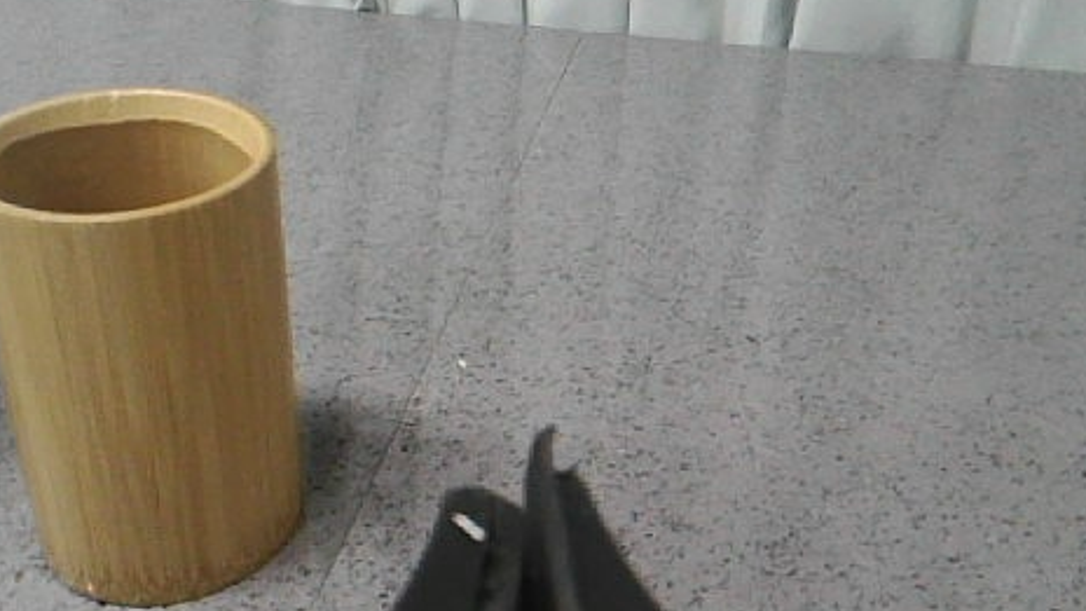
Is the width of the bamboo cylinder above 0.12 meters? Reply YES or NO.
Answer:
NO
I'm curious how long the bamboo cylinder is. Tell me briefly.
Answer:
Approximately 0.149 meters.
If I'm looking through this camera, how far away is the bamboo cylinder? Tell me briefly.
Answer:
Close to 0.279 meters.
